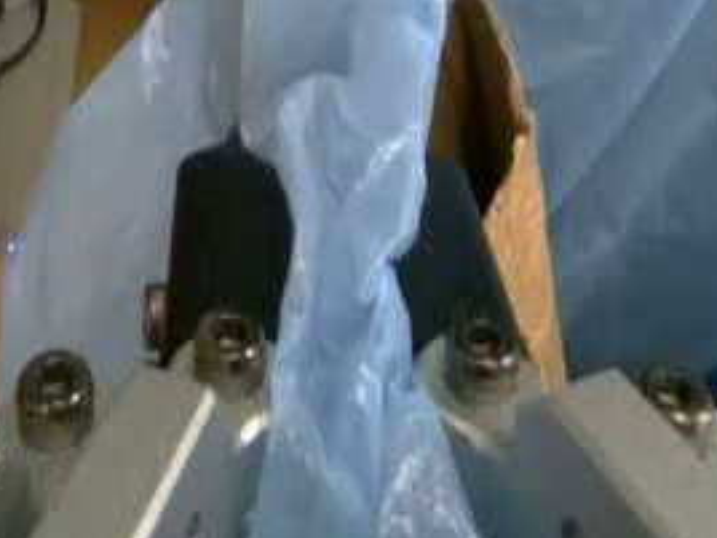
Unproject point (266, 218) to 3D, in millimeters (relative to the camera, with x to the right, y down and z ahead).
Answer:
(-11, -5, 104)

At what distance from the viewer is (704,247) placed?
22.9 centimetres

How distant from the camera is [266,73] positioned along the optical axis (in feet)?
0.34

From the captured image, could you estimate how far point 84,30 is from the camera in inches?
41.30

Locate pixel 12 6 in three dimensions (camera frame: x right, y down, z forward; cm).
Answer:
(-40.9, -23.0, 96.6)

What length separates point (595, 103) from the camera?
199 millimetres

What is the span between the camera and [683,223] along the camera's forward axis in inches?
8.91

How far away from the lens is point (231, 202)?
104 mm

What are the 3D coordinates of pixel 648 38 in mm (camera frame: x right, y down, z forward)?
(60, -37, 189)

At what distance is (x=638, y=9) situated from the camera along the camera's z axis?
0.606 feet

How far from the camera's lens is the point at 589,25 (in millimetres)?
188

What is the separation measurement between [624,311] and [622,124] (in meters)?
0.05

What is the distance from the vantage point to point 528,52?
19.2cm
